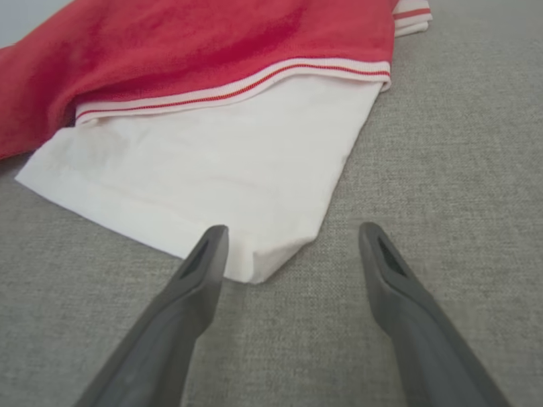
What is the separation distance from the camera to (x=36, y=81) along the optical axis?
0.176 metres

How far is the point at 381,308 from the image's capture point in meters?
0.083

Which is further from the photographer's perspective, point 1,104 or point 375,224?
point 1,104

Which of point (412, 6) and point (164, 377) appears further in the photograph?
point (412, 6)

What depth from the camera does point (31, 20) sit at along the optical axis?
0.566m

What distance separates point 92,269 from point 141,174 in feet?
0.154

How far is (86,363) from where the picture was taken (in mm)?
105

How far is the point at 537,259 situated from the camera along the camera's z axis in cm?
9.2

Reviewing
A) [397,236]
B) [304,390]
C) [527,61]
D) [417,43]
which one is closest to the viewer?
[304,390]

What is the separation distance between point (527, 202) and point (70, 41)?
21.8 centimetres

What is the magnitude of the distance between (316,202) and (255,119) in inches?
2.57

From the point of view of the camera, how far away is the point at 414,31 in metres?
0.213

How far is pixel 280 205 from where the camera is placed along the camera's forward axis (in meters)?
0.126

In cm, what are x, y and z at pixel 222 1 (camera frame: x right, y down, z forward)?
(-2.6, -10.8, 18.4)

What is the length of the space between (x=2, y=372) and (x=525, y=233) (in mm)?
179

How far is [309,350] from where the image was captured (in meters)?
0.091

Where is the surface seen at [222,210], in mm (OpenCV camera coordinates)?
(-19, 3, 130)

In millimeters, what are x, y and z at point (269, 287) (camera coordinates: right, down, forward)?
(-1, 27, 106)

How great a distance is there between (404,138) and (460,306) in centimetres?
7.7

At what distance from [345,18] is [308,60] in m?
0.034

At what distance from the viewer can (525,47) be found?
17.4 centimetres

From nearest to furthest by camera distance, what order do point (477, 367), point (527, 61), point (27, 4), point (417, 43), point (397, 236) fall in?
point (477, 367)
point (397, 236)
point (527, 61)
point (417, 43)
point (27, 4)

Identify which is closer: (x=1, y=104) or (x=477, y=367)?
(x=477, y=367)
